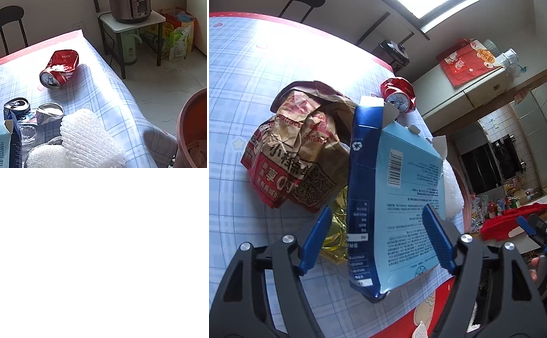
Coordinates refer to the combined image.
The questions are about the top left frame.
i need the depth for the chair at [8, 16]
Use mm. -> I'd say 1057 mm.
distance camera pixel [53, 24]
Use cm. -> Maybe 141.3 cm.
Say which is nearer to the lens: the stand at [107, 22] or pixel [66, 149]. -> Pretty sure it's pixel [66, 149].
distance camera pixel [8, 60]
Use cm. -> It's roughly 59.0 cm from the lens.
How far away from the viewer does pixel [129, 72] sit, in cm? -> It's 152.8 cm away.
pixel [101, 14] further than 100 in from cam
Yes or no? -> No.
